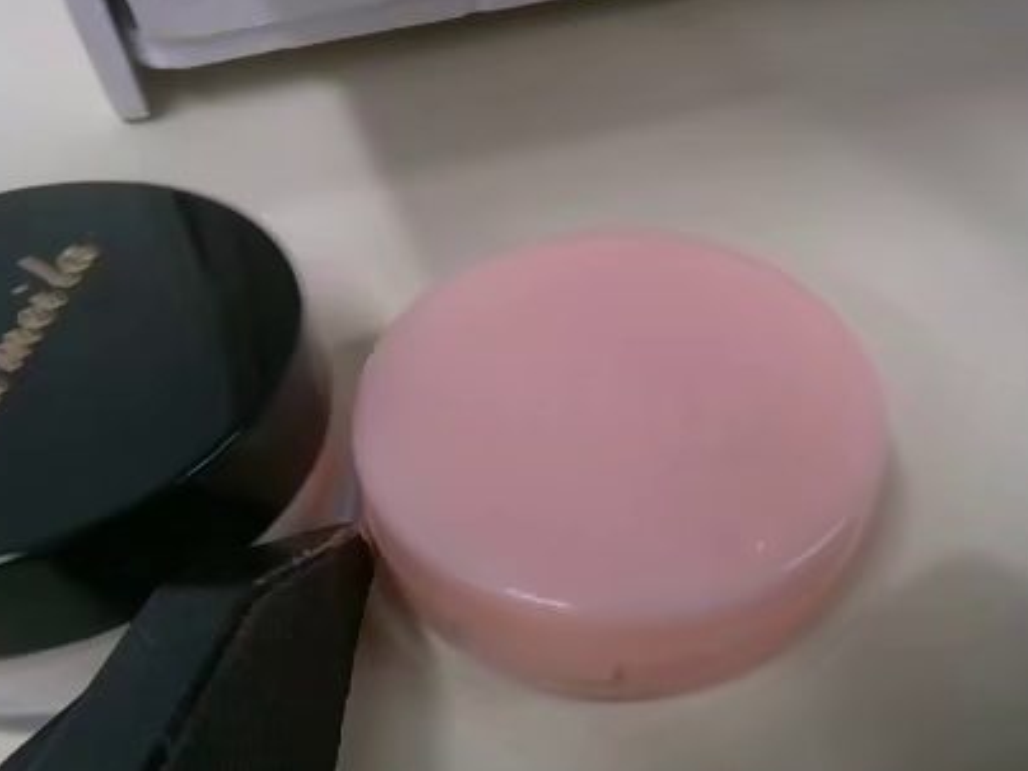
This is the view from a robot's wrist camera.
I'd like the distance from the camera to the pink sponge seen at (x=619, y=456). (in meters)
Roughly 0.092 meters from the viewpoint.
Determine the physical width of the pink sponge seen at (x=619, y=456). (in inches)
Roughly 1.9 inches.
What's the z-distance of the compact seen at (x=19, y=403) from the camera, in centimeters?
I'd estimate 8.8 centimeters.
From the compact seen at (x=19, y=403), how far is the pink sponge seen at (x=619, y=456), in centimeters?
I get 5.4 centimeters.
